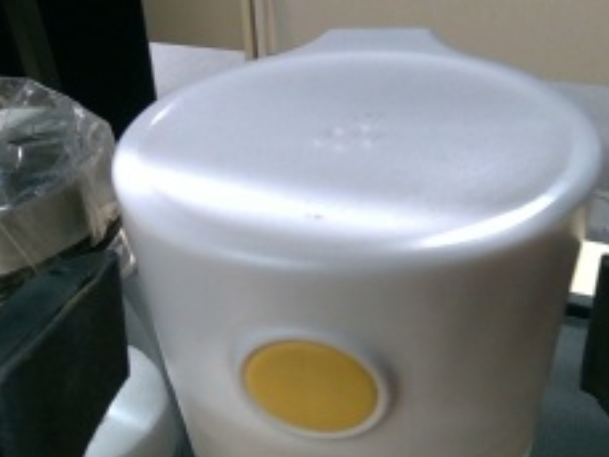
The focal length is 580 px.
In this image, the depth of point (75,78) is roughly 1116 millimeters.
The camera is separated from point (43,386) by 69 millimeters.
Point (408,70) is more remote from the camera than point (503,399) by 20 millimeters.
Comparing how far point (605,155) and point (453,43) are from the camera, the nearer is point (453,43).
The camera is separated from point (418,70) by 88 millimeters.
